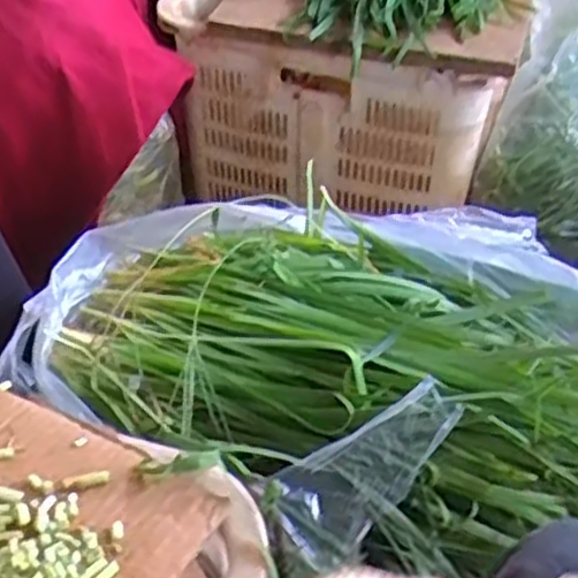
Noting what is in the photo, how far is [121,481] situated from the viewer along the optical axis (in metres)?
0.523

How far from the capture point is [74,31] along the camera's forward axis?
892 mm

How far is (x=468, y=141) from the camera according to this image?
103.4 centimetres

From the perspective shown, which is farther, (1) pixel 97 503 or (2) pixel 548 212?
(2) pixel 548 212

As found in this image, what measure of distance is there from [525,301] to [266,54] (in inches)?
19.62

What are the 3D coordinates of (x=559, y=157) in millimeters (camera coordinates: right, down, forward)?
(318, -155, 1018)

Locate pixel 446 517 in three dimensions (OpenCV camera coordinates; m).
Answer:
(0.107, 0.156, 0.586)

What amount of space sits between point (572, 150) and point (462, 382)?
497mm

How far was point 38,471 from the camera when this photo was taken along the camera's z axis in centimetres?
53.1

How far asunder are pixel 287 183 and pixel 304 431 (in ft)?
1.923

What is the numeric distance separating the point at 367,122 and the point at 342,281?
14.80 inches

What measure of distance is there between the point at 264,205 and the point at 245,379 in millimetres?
206

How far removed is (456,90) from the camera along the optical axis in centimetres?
96.3

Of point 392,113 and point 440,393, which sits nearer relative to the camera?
point 440,393

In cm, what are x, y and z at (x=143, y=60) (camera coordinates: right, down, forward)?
(-15.8, -24.8, 93.8)

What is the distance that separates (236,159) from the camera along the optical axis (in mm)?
1174

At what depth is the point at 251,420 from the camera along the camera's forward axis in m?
0.631

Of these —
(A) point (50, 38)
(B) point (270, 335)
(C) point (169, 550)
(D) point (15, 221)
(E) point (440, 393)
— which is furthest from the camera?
(D) point (15, 221)

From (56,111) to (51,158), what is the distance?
0.056m

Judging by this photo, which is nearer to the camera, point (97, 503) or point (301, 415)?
point (97, 503)

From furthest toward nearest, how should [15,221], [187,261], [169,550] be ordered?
[15,221] → [187,261] → [169,550]

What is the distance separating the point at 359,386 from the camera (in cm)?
62.7

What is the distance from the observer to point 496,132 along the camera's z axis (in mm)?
1060
